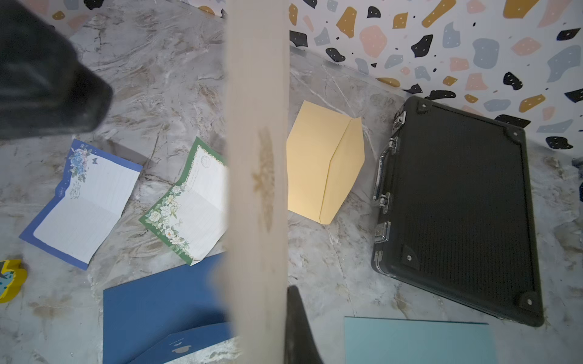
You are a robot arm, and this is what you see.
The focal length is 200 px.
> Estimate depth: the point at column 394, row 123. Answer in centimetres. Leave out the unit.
38.3
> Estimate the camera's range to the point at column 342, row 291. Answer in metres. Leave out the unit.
0.314
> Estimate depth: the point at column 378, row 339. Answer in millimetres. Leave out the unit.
294
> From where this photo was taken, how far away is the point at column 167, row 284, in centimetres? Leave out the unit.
30.9
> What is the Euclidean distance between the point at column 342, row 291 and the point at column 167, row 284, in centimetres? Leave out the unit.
26.7
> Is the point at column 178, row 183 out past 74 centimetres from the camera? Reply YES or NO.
NO
